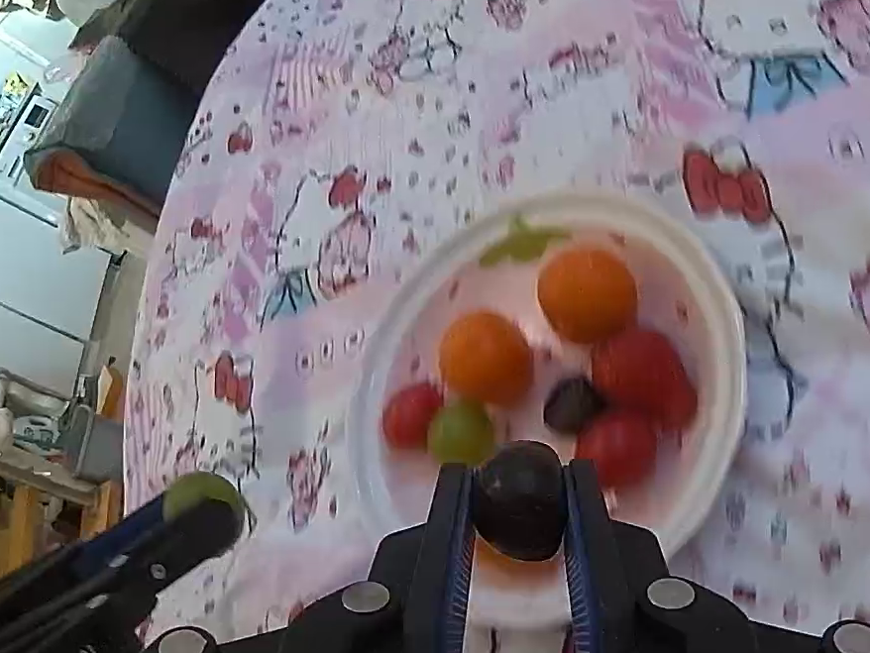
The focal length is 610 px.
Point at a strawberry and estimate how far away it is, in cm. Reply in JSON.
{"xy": [638, 370], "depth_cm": 23.5}
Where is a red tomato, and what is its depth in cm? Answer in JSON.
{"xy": [406, 415], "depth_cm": 28.9}
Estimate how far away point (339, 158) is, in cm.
43.5
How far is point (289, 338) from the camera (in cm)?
37.1
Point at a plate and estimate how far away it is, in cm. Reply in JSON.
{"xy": [489, 268], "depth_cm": 31.7}
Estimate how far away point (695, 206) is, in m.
0.259
